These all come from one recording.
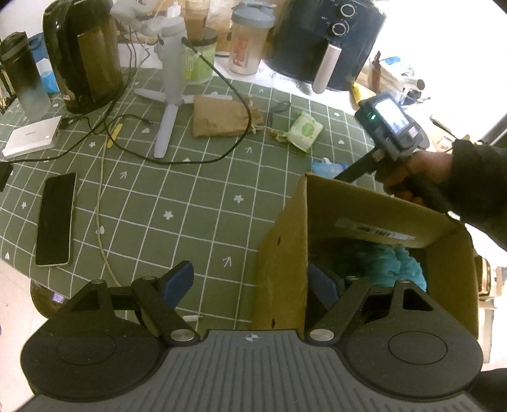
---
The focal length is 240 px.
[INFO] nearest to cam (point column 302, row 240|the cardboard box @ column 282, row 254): point column 302, row 240
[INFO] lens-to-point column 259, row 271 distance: 0.29 meters
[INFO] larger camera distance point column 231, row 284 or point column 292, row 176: point column 292, row 176
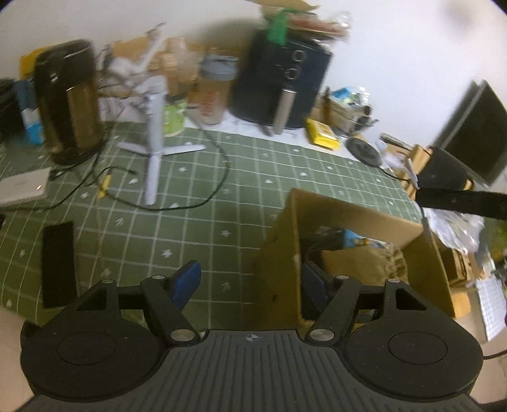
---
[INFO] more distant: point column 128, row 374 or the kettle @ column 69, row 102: the kettle @ column 69, row 102
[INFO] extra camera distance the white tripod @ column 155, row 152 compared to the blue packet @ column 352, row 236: 0.14 meters
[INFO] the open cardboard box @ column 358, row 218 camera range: 0.30 meters
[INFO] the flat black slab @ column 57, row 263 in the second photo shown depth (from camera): 0.28 meters
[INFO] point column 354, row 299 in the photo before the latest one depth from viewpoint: 0.08 meters
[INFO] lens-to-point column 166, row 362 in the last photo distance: 0.05 meters
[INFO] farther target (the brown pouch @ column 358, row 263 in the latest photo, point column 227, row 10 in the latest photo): point column 227, row 10 in the latest photo
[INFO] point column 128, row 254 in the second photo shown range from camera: 0.34 meters
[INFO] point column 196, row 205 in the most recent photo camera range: 0.44 meters
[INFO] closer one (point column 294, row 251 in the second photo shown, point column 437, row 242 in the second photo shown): point column 294, row 251 in the second photo shown
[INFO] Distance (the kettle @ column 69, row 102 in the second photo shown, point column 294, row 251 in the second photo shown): 0.47 meters
